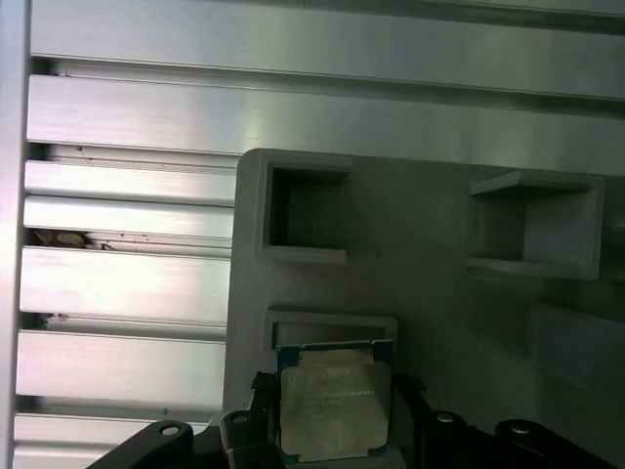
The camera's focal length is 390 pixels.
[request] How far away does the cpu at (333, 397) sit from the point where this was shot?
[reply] I'd say 14.0 cm.
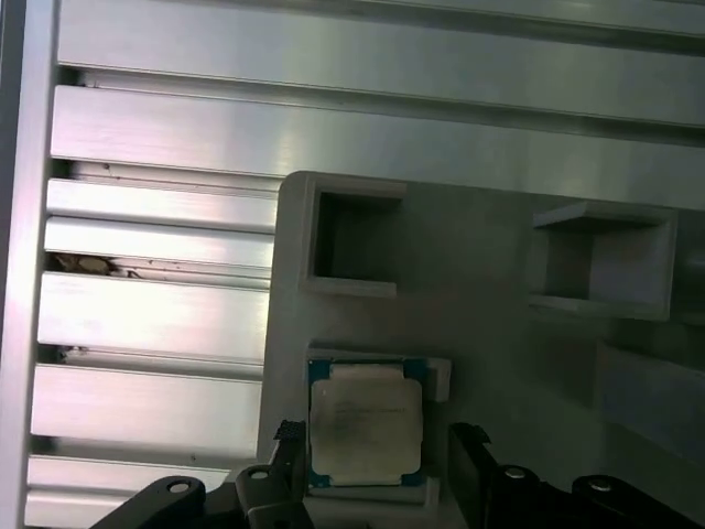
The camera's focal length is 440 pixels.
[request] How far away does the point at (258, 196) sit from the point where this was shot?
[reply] I'd say 18.7 cm.
